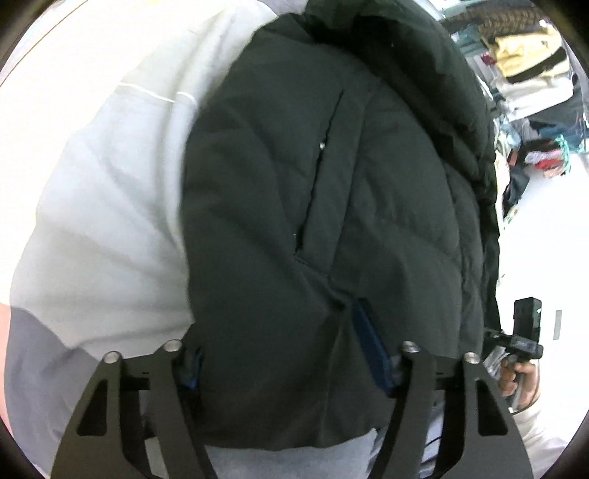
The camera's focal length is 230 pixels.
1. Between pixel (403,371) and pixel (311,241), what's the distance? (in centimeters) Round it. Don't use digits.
Eight centimetres.
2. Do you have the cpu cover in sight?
No.
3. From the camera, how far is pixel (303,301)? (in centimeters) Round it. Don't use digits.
Eleven centimetres.
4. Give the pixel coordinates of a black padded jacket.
(331,206)
